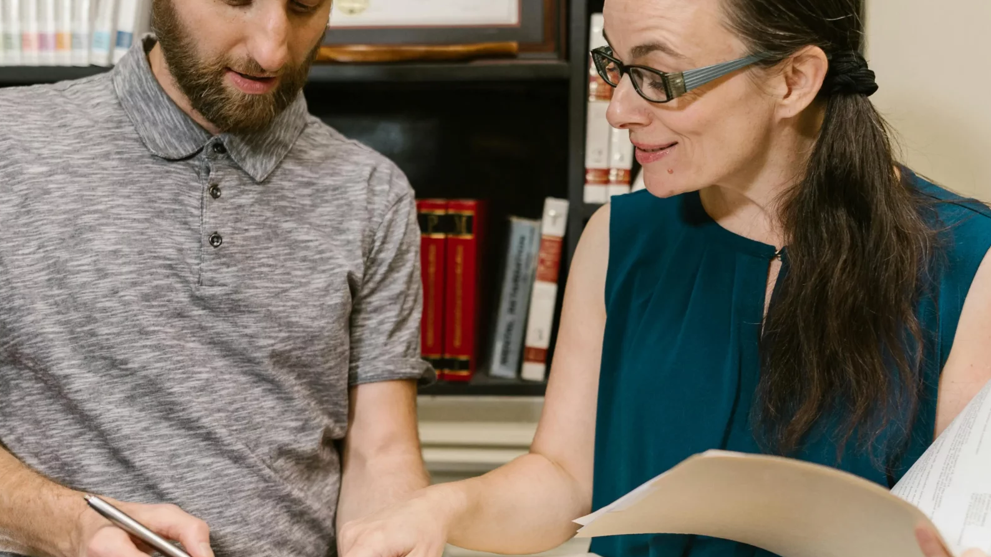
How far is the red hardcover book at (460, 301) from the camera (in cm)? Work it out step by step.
Edge pixels: (466, 199), (455, 381)
Real size ≈ 31.4 cm
Size in the image = sqrt((466 - 455)^2 + (381 - 199)^2) = 182 px
Focal length ≈ 1070 px
Distance = focal length * real size / size in the image = 1070 * 31.4 / 182 = 184.6 cm
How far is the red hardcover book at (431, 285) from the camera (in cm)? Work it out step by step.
Edge pixels: (432, 199), (436, 370)
Real size ≈ 29.4 cm
Size in the image = sqrt((436 - 432)^2 + (370 - 199)^2) = 171 px
Distance = focal length * real size / size in the image = 1070 * 29.4 / 171 = 184.0 cm
